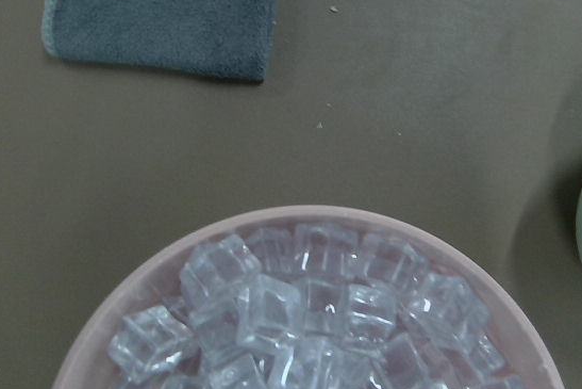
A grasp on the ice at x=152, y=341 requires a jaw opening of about 29 mm.
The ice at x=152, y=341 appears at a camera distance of 195 mm.
